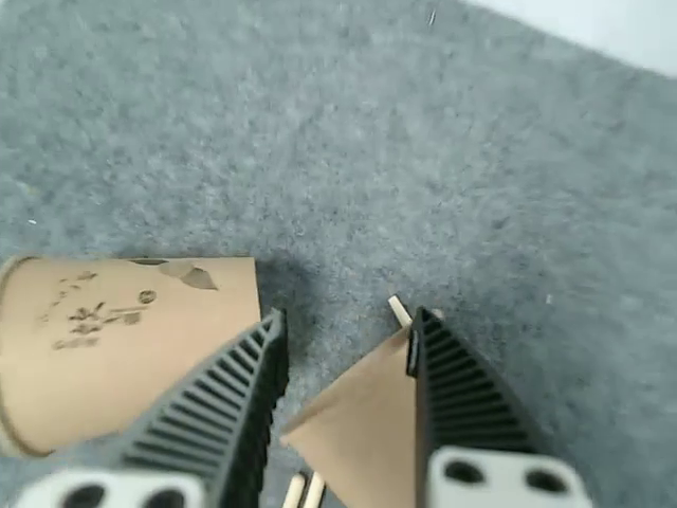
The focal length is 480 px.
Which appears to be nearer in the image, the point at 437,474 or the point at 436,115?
the point at 437,474

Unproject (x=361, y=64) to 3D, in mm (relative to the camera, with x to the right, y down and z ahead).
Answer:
(13, -111, 273)

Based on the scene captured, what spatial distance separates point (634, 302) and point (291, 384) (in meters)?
0.167

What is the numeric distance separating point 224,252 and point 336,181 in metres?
0.069

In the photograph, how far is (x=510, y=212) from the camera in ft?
0.795

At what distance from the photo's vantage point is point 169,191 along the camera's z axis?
253 mm

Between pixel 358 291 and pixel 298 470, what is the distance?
0.083 metres

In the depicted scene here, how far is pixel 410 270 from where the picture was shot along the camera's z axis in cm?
23.6

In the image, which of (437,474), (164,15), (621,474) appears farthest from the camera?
(164,15)

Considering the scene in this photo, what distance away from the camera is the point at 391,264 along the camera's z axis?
0.776ft

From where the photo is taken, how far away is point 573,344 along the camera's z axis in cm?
22.4

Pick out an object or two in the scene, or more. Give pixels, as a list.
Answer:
- tan wedge (360, 424)

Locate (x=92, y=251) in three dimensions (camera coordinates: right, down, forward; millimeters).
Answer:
(-126, -4, 247)

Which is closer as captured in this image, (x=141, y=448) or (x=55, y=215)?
(x=141, y=448)

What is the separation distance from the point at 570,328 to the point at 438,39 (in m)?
0.173

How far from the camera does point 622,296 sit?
9.00 inches

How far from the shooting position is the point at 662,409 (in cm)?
21.3

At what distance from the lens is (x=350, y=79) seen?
27.0 centimetres
